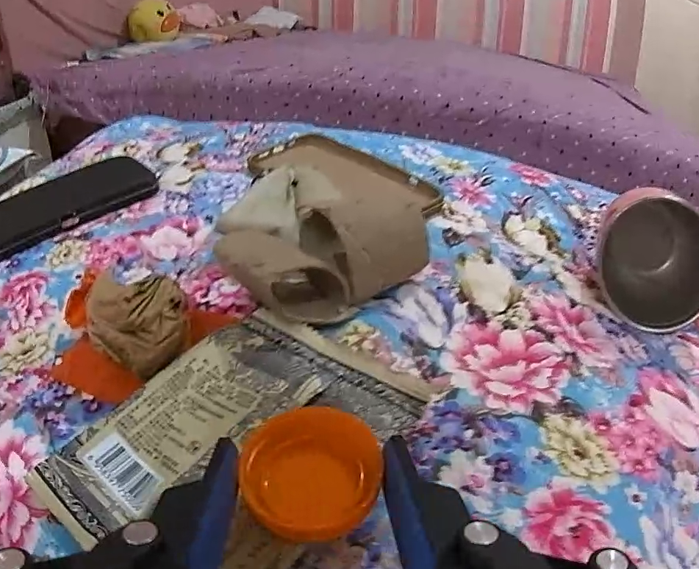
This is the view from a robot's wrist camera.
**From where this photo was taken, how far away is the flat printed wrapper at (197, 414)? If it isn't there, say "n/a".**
0.155 m

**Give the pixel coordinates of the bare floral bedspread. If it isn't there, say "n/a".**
(638, 436)

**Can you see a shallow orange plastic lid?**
Yes

